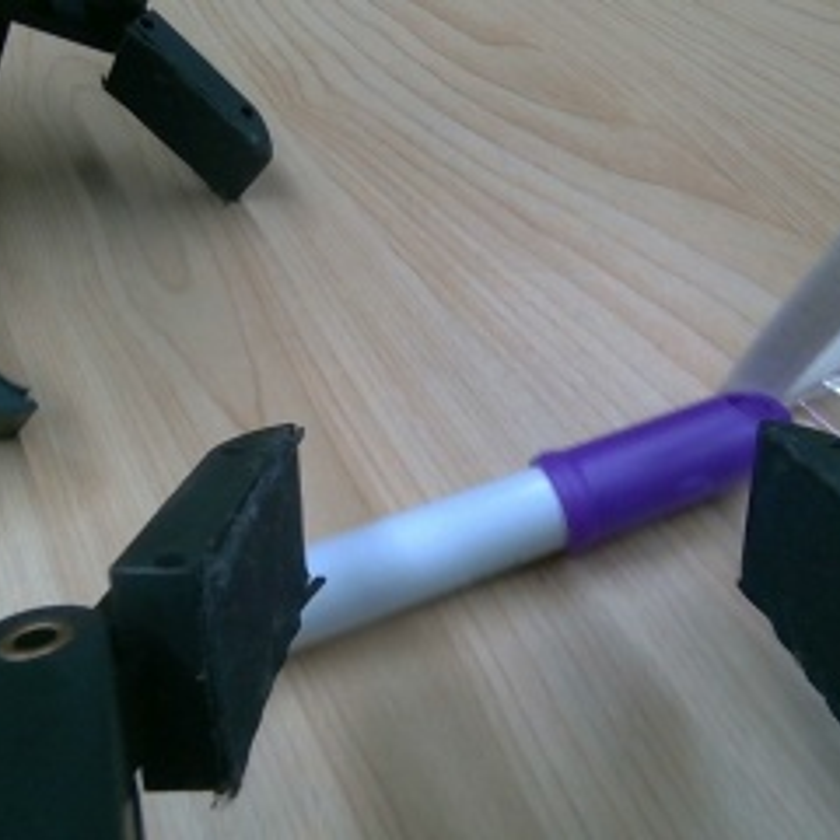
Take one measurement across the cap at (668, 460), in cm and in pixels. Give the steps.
Actual span ≈ 1.6 cm
Edge pixels: (655, 419), (684, 509)
Span in the image = √((684 − 655)² + (509 − 419)²) = 95 px
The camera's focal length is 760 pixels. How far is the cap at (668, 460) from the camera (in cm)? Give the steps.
Depth = focal length × actual span / span in the image = 760 × 1.6 / 95 = 12.8 cm
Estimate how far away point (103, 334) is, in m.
0.17
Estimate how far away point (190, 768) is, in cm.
6.8
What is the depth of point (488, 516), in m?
0.12
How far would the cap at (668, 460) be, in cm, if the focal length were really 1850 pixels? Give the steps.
Depth = focal length × actual span / span in the image = 1850 × 1.6 / 95 = 31.2 cm
